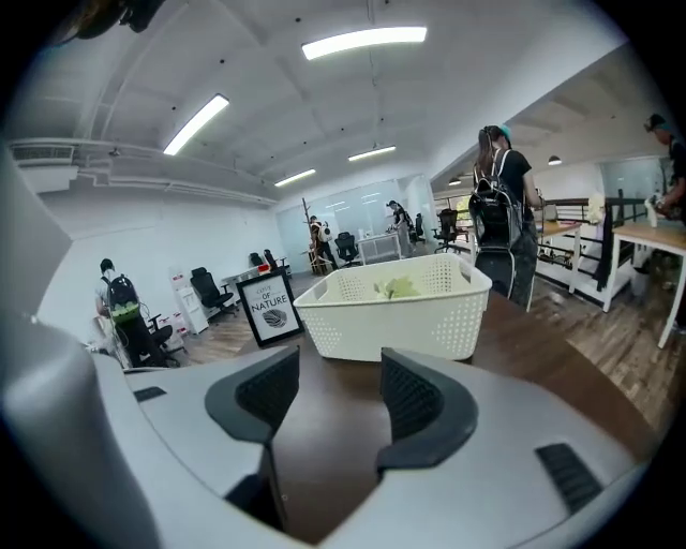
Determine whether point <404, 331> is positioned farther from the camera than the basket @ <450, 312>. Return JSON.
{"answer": true}
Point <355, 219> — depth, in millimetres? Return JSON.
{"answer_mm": 4875}
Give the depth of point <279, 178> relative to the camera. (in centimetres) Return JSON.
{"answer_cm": 488.9}
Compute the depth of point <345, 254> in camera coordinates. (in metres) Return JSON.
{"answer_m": 4.399}
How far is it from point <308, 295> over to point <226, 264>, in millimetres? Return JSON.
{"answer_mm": 4292}
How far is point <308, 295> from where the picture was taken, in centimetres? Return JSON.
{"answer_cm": 37.6}
